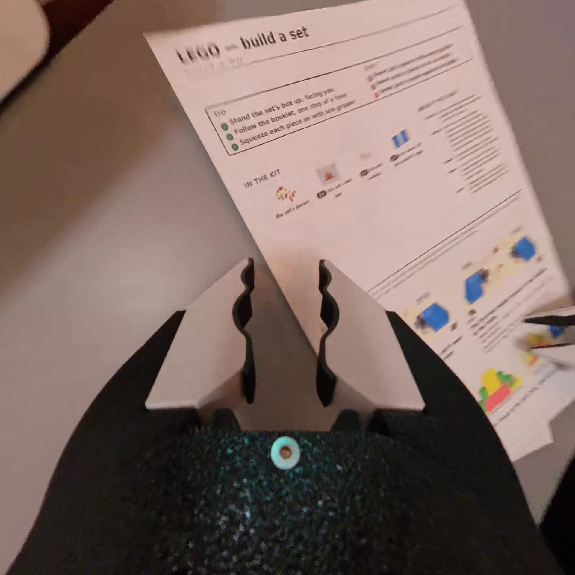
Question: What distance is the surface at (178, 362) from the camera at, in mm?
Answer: about 74 mm

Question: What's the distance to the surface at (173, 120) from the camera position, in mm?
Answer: about 155 mm

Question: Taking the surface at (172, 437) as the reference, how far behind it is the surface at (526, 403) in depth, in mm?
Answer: about 194 mm

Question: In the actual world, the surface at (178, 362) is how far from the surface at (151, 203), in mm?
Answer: about 122 mm

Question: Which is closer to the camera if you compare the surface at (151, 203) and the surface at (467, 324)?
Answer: the surface at (151, 203)

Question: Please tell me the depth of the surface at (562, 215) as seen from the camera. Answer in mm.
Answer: about 257 mm

